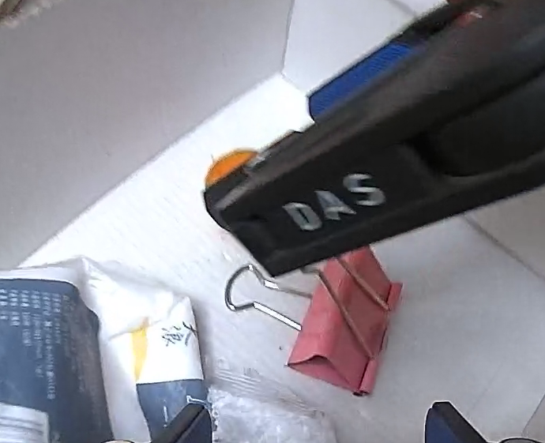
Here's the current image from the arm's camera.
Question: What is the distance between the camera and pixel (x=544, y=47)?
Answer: 7cm.

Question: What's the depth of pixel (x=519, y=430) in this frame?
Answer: 22cm.

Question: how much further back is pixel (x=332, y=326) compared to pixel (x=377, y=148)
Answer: 12cm.

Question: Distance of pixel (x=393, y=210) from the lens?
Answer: 10cm.

